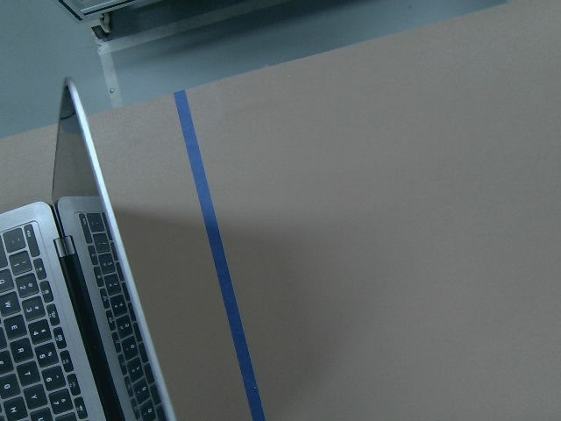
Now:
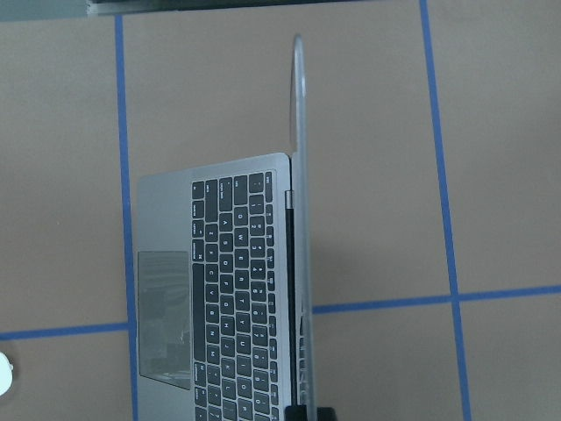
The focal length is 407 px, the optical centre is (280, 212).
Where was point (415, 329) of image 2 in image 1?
out of view
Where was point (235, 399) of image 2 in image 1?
out of view
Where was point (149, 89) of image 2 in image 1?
[249, 199]
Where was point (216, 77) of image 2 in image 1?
[349, 162]
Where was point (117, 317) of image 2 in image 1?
out of view
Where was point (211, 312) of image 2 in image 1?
out of view
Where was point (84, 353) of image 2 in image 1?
out of view
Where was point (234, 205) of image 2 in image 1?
out of view
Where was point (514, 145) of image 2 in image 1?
out of view
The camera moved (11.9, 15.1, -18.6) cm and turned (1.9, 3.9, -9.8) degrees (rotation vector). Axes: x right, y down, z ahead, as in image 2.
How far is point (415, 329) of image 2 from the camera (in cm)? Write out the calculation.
Match in image 1: out of view, so can't triangulate
Estimated depth ≈ 50.1 cm
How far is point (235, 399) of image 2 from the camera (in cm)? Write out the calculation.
Match in image 1: out of view, so can't triangulate
Estimated depth ≈ 33.6 cm
